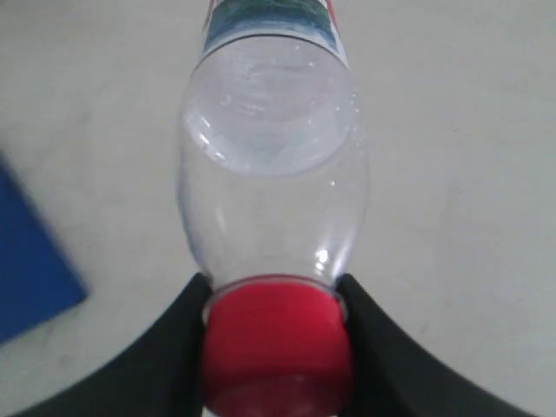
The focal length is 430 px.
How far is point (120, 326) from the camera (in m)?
0.29
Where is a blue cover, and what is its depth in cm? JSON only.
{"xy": [39, 287], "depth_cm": 28.2}
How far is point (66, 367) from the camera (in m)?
0.28
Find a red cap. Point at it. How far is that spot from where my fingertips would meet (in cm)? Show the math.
Where the fingertips would meet: at (274, 305), depth ≈ 12.0 cm
Red cap: at (279, 360), depth ≈ 7.5 cm
Ahead = object depth - fingertip depth = 7.5 - 12.0 = -4.5 cm
Right of the fingertips ≈ 0.1 cm
Down from the fingertips ≈ -0.2 cm
Straight-line distance = √(ahead² + right² + down²) = √((-4.5)² + 0.1² + (-0.2)²) = 4.5 cm
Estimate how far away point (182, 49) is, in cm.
31.0
